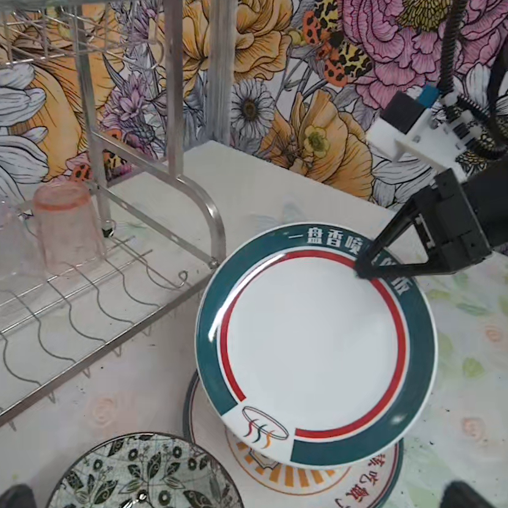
Question: Should the camera pan right to bring the dish rack seen at (0, 360) to the centre of the shot?
Answer: No

Question: With the camera held level facing north, which way from centre lies the dish rack seen at (0, 360), east or west?
Answer: West

